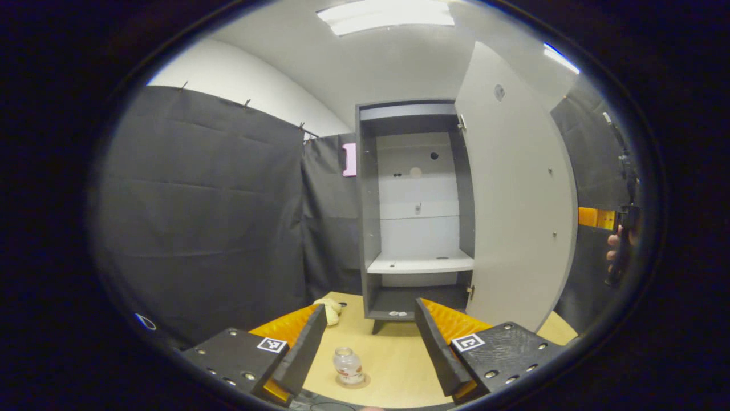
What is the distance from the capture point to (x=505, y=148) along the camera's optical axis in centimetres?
28.3

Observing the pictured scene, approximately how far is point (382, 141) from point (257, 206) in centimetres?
85.2

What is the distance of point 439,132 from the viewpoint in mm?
787

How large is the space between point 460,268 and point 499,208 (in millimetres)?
263

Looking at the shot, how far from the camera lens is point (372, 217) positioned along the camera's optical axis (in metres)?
0.684

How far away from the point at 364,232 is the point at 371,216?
0.123 meters

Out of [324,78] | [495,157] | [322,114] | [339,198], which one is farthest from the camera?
[322,114]

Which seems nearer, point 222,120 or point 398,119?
point 398,119

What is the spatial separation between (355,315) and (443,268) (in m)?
0.544

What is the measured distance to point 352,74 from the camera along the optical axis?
1.618 m

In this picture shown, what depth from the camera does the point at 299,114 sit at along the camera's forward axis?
5.518ft

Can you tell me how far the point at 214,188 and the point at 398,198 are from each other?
0.983m

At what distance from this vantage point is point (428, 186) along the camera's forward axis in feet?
2.627

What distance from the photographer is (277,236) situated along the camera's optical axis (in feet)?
3.611

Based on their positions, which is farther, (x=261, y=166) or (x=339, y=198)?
(x=339, y=198)

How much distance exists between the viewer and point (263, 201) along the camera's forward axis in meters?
1.040

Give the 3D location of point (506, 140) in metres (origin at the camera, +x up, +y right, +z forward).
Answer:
(0.165, 0.299, 0.272)

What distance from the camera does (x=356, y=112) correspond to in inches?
23.57

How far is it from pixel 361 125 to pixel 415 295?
2.632 ft

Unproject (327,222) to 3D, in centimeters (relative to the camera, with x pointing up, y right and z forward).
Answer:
(-11.1, -26.1, 125.6)

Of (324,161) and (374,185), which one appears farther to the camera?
(324,161)

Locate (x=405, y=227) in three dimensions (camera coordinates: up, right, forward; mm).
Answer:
(-97, 190, 817)

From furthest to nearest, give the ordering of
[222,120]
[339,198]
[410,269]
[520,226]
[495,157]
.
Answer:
[339,198] > [222,120] > [410,269] > [495,157] > [520,226]
